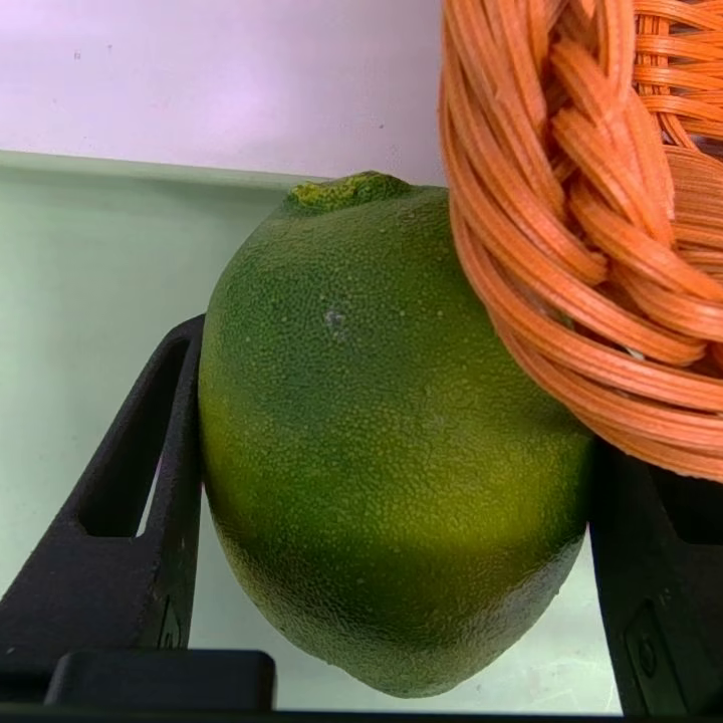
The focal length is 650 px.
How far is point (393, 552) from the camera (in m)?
0.083
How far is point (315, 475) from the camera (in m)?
0.083
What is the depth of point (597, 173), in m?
0.056
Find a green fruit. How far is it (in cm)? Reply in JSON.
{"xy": [395, 453], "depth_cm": 8.1}
